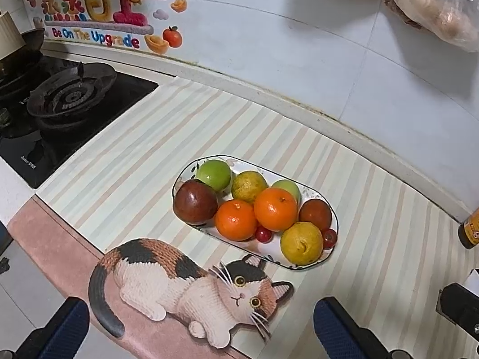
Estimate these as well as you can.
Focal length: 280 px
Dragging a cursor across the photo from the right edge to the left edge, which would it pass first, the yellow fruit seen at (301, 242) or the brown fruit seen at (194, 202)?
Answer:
the yellow fruit
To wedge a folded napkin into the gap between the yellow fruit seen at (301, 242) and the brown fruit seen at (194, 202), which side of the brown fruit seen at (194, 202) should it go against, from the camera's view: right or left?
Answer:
right
